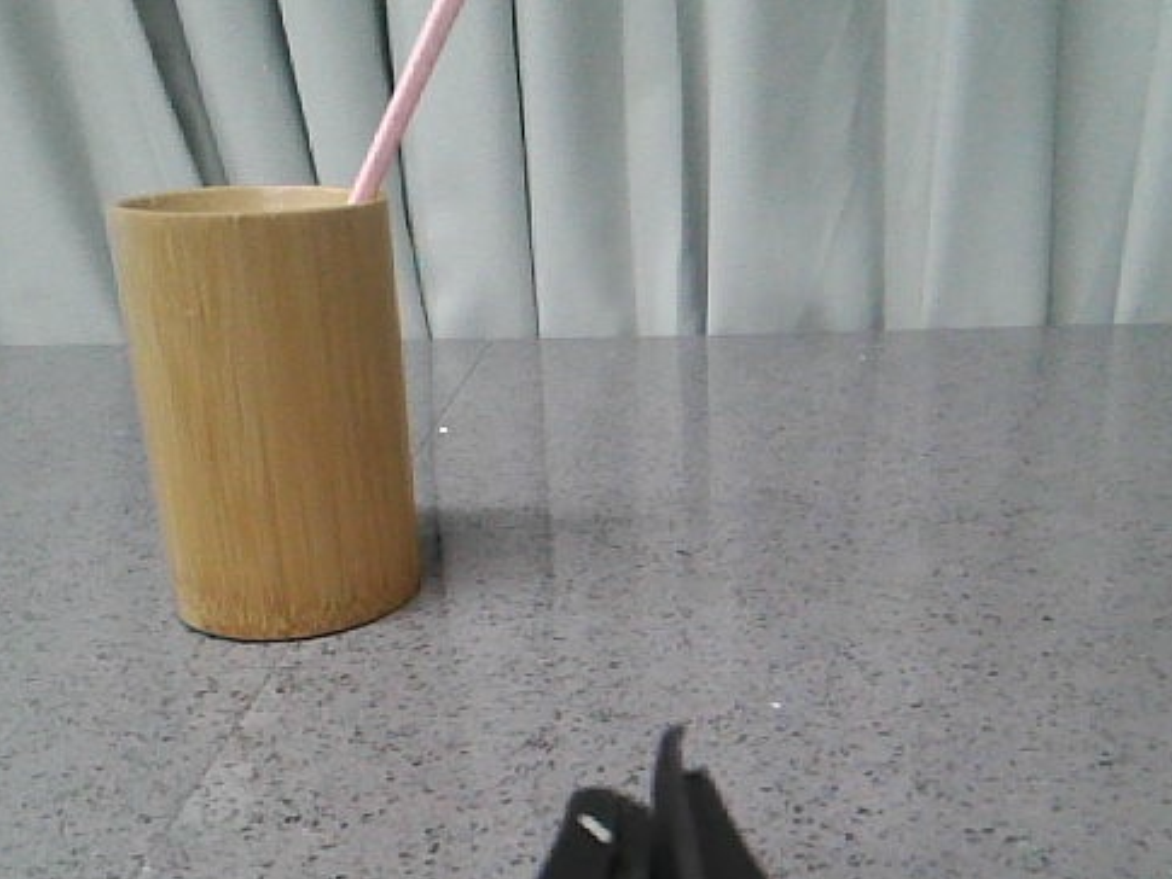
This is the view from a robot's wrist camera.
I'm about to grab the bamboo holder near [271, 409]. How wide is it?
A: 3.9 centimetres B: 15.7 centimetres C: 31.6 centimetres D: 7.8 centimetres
D
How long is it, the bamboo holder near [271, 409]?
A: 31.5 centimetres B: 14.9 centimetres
B
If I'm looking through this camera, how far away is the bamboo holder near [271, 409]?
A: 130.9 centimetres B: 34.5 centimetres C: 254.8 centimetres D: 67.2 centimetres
B
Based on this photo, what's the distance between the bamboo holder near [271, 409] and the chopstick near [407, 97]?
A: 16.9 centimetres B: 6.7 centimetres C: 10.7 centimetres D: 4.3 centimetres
C
